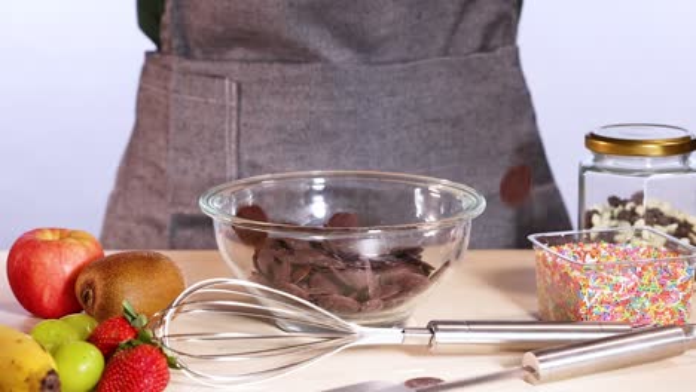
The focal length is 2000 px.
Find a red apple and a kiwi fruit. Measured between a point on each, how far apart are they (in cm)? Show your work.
Red apple: at (49, 269), depth ≈ 135.4 cm
Kiwi fruit: at (128, 284), depth ≈ 131.9 cm
Offset in the image plane ≈ 5.8 cm
Depth offset = 135.4 − 131.9 = 3.5 cm
Distance = √(offset in the image plane² + depth offset²) = √(5.8² + 3.5²) = 6.8 cm
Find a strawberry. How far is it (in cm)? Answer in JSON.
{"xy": [112, 334], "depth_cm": 122.6}
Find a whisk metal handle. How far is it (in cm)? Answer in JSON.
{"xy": [509, 333], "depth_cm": 128.3}
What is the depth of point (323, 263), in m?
1.293
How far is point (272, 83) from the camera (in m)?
1.639
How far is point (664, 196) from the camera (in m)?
1.465
